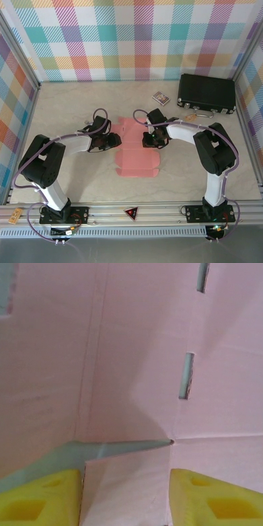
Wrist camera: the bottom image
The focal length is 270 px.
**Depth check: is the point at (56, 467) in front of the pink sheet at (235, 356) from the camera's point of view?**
yes

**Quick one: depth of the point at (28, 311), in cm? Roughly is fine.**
8 centimeters

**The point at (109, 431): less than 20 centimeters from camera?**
yes

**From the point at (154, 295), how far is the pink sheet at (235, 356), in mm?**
53 millimeters

